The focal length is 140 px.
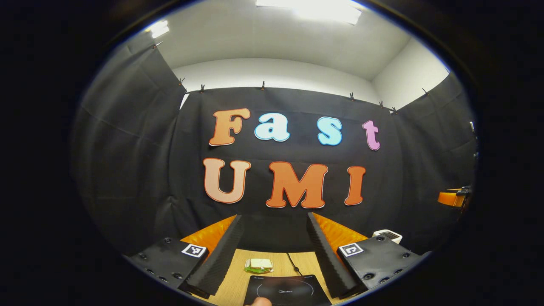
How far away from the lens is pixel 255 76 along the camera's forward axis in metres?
1.841

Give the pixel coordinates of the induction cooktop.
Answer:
(287, 290)

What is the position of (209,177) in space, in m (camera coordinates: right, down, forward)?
(-0.388, 0.168, 0.783)

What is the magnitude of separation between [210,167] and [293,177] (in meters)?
0.515

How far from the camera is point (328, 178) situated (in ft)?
2.388

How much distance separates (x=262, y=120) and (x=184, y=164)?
2.094 feet

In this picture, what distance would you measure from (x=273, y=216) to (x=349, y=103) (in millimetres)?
1077

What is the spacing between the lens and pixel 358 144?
77.4 centimetres

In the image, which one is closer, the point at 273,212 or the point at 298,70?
the point at 273,212

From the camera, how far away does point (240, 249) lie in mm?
668

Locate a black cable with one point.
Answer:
[294, 267]

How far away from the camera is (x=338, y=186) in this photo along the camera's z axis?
2.315ft

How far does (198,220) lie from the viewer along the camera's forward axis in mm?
723

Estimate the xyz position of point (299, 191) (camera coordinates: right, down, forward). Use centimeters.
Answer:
(15.9, 24.0, 72.8)

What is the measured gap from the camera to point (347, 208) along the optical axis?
0.657 meters

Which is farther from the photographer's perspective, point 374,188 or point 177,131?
point 177,131

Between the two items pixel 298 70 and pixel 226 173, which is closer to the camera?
pixel 226 173

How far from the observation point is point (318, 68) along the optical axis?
1847mm

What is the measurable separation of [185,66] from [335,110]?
3114 mm
